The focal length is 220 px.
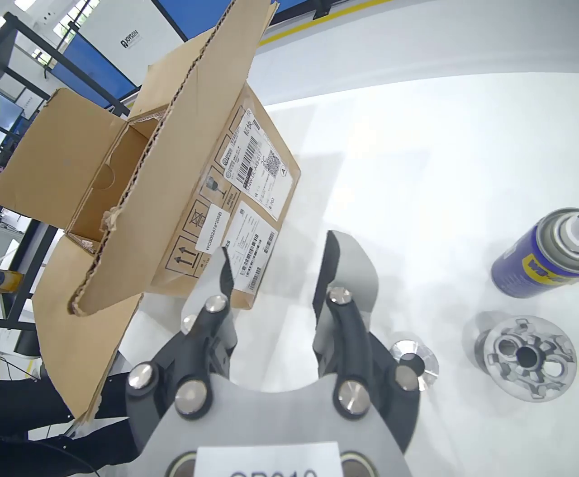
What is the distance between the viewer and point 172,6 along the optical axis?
6.252ft

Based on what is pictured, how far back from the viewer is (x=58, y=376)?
0.647ft

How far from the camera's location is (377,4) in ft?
4.84

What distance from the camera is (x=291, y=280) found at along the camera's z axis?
306 mm

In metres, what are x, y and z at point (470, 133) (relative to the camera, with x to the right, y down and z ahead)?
(0.233, -0.128, 0.252)

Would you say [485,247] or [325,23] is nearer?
[485,247]

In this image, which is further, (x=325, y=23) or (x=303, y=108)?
(x=325, y=23)

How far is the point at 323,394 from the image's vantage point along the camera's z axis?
0.06m

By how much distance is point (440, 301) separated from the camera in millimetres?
217

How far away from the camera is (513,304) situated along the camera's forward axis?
18.8cm

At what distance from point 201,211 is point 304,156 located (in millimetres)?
225

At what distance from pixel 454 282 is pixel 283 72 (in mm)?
2031

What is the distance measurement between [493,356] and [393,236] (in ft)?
0.47

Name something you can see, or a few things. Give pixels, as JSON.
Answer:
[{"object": "blue spray can", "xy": [539, 261]}, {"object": "small metal ring", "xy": [415, 356]}, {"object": "cast metal hub", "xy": [524, 356]}]

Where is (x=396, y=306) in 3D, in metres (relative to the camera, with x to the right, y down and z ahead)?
(0.124, 0.076, 0.236)

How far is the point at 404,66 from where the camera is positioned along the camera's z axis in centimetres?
117.5

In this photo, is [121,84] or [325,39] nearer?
[325,39]

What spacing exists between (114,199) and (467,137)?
0.53 metres
